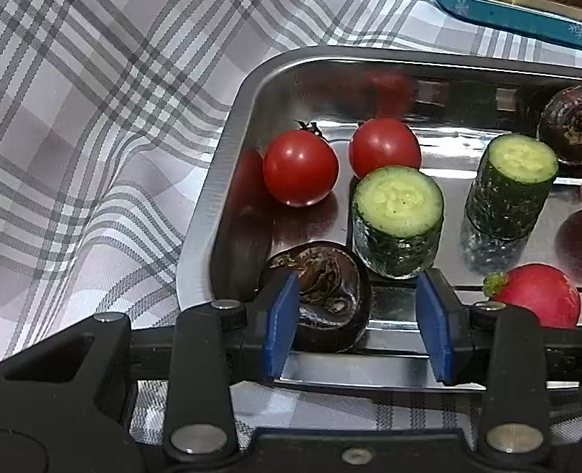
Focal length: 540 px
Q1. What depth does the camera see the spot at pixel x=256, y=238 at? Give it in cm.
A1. 23.4

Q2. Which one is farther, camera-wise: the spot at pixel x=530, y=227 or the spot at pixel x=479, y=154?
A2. spot at pixel x=479, y=154

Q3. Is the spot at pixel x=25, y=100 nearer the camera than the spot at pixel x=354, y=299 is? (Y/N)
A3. N

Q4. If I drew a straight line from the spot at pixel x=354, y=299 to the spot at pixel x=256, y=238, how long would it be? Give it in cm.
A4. 5.9

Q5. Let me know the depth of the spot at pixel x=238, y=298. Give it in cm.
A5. 21.2

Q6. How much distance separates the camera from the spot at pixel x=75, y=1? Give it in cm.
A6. 23.1

